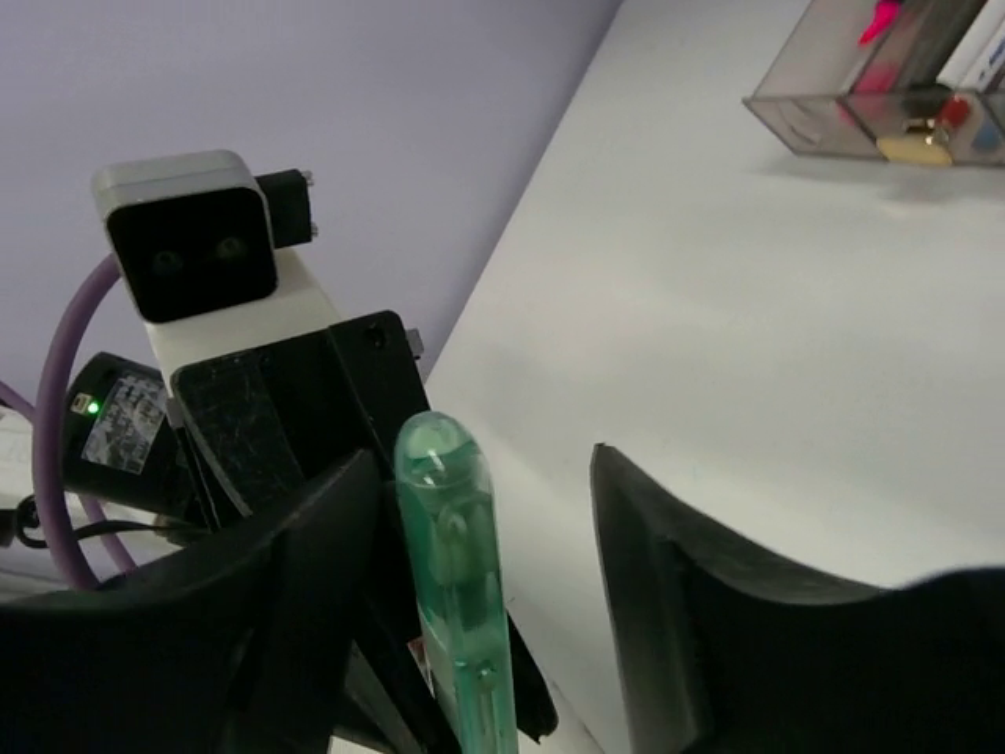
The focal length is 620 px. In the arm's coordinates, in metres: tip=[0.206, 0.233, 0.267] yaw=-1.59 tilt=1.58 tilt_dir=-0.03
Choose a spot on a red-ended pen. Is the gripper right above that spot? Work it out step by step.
Red-ended pen: pixel (884, 24)
Going straight down, the gripper lands at: (938, 660)
Error right in the image: about 0.140 m, ignoring height (the point only appears left of the landing spot because of the viewpoint)
Error up in the image: about 0.362 m
Image right, in the arm's axes = (cos(yaw), sin(yaw)) = (cos(-1.59), sin(-1.59)) = (-0.019, -1.000)
Image up, in the arm's axes = (-sin(yaw), cos(yaw)) = (1.000, -0.019)
Move = error right * image right + error up * image up = 0.140 * (-0.019, -1.000) + 0.362 * (1.000, -0.019) = (0.359, -0.147) m
New position = tip + move = (0.206, 0.233) + (0.359, -0.147) = (0.565, 0.086) m
Length of the move = sqrt(0.359^2 + (-0.147)^2) = 0.388 m
Lined up (within 0.02 m)? 0.388 >= 0.02, so no
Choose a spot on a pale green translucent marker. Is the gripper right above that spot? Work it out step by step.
Pale green translucent marker: pixel (442, 470)
Going straight down, the gripper lands at: (938, 660)
Error right in the image: about 0.034 m, ignoring height (the point only appears left of the landing spot because of the viewpoint)
Error up in the image: about -0.033 m, ignoring height (the point only appears above the landing spot because of the viewpoint)
Image right, in the arm's axes = (cos(yaw), sin(yaw)) = (cos(-1.59), sin(-1.59)) = (-0.019, -1.000)
Image up, in the arm's axes = (-sin(yaw), cos(yaw)) = (1.000, -0.019)
Move = error right * image right + error up * image up = 0.034 * (-0.019, -1.000) + (-0.033) * (1.000, -0.019) = (-0.034, -0.033) m
New position = tip + move = (0.206, 0.233) + (-0.034, -0.033) = (0.172, 0.200) m
Length of the move = sqrt((-0.034)^2 + (-0.033)^2) = 0.047 m
Lined up (within 0.02 m)? 0.047 >= 0.02, so no
